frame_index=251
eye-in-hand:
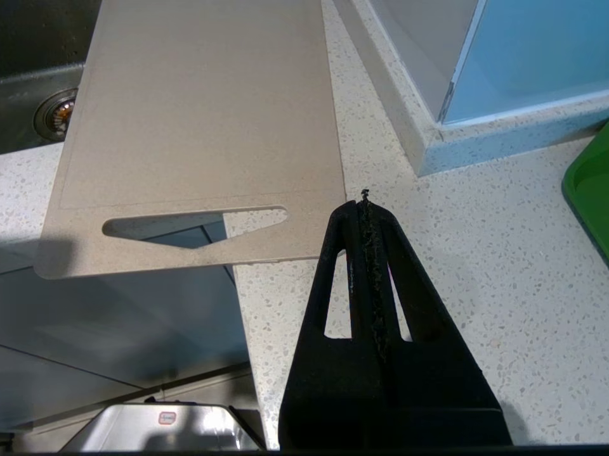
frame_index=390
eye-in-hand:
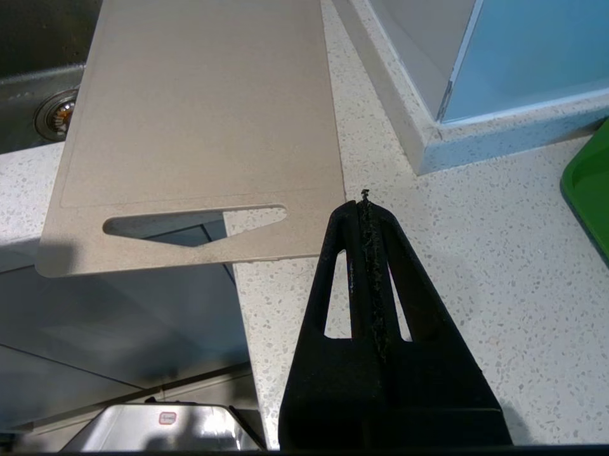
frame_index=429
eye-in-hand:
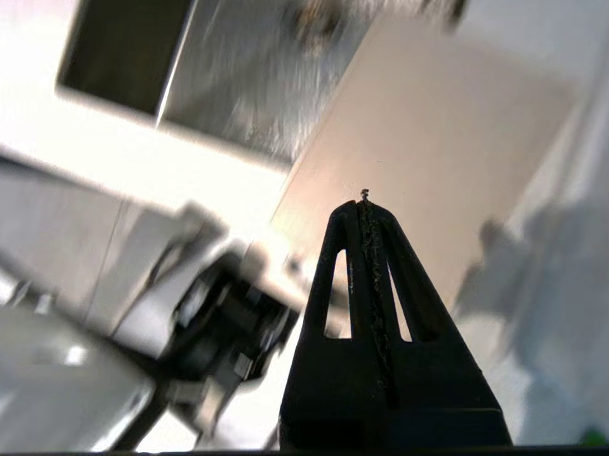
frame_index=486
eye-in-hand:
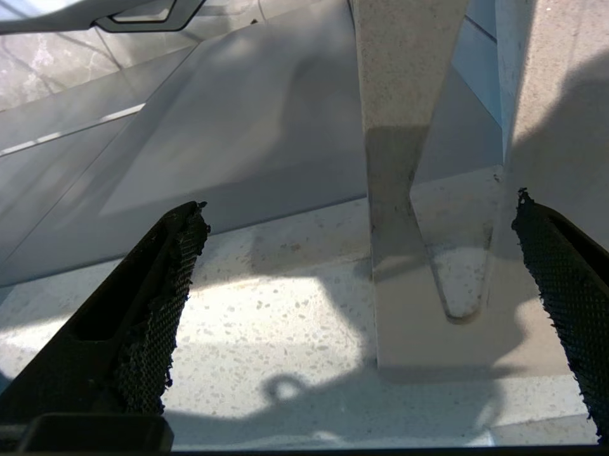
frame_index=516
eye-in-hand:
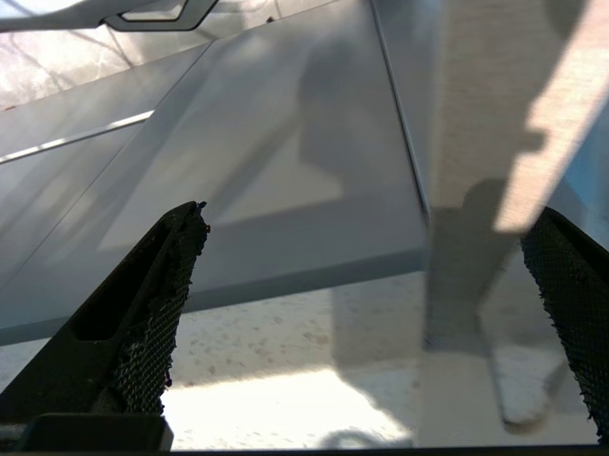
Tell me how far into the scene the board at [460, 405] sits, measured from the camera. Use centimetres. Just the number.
14.0

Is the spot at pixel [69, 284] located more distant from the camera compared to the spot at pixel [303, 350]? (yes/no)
yes

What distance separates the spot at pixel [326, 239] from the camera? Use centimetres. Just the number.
23.5

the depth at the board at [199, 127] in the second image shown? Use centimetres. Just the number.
38.1

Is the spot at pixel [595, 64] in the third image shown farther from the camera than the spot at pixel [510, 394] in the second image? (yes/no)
yes

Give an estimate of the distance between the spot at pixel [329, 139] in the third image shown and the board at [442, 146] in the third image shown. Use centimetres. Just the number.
13.2

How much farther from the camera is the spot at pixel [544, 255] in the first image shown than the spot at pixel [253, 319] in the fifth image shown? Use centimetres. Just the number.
13.6

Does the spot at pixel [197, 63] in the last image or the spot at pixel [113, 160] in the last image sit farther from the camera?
spot at pixel [197, 63] in the last image

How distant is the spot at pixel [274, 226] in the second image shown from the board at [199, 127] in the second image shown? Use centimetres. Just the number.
12.6

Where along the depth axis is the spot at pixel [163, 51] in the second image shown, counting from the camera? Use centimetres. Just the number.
42.7

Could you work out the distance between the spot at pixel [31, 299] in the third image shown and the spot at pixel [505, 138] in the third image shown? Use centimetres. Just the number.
62.7

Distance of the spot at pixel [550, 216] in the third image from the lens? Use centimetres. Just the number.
40.3

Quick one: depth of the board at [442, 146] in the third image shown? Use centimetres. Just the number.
46.2

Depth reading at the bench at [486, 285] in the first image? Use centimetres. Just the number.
30.2

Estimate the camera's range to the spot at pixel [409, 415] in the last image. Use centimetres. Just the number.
15.7

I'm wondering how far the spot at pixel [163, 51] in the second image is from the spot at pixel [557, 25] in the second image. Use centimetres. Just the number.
35.5

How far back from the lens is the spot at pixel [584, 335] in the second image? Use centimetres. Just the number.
28.4

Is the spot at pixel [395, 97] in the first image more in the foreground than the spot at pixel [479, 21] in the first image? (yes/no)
no

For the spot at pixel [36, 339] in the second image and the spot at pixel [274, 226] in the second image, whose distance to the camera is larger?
spot at pixel [36, 339] in the second image

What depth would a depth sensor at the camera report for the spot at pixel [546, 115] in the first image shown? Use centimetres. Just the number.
31.8

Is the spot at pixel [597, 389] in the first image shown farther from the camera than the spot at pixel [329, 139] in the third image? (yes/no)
no

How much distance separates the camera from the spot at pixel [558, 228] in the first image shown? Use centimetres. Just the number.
32.2

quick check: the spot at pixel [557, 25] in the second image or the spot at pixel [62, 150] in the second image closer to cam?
spot at pixel [557, 25] in the second image

